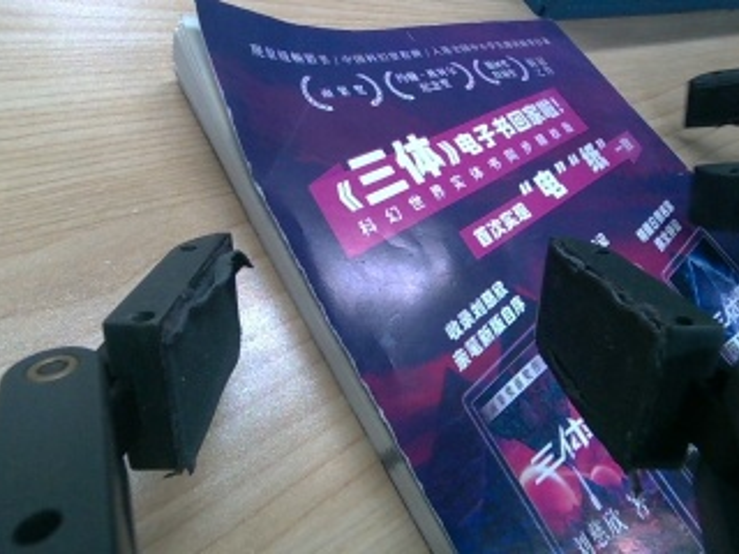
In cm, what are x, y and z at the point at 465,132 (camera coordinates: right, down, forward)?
(3.3, -4.9, 17.1)

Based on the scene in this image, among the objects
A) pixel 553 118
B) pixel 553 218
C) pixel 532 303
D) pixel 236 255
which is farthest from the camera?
pixel 553 118

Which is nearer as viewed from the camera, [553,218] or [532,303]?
[532,303]

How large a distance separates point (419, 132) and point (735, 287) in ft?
0.418

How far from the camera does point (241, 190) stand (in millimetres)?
135

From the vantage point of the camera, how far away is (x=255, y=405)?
0.114 m

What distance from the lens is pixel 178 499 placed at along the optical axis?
100mm

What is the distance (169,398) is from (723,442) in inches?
2.97

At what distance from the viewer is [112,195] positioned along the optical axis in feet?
0.418

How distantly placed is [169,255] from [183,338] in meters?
0.022

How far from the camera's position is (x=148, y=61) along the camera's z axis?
0.503 ft

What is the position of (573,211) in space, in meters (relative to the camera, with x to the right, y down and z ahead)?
(0.069, -0.022, 0.171)

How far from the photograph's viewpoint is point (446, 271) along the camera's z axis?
138 millimetres

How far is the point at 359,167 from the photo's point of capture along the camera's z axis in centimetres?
14.5

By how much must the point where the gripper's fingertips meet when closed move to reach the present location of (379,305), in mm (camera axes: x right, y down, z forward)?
(-4, 0, 11)

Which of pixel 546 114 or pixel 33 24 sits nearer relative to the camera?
pixel 33 24

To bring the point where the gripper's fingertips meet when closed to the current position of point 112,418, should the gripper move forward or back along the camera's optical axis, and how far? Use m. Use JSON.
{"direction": "back", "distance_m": 0.052}

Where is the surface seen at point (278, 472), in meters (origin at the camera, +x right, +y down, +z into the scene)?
(-0.020, 0.043, 0.109)

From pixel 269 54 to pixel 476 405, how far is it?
0.378ft

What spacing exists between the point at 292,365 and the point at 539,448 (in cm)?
6.3

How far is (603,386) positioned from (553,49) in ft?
0.624

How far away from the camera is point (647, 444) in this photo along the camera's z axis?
7.4 cm

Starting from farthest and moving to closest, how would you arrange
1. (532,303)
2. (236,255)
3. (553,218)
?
(553,218) > (532,303) > (236,255)

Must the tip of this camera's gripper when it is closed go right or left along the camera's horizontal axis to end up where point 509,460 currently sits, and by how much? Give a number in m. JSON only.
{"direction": "right", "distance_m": 0.026}

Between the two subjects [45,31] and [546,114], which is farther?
[546,114]

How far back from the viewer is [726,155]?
24.7 cm

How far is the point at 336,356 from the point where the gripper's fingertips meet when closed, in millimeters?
20
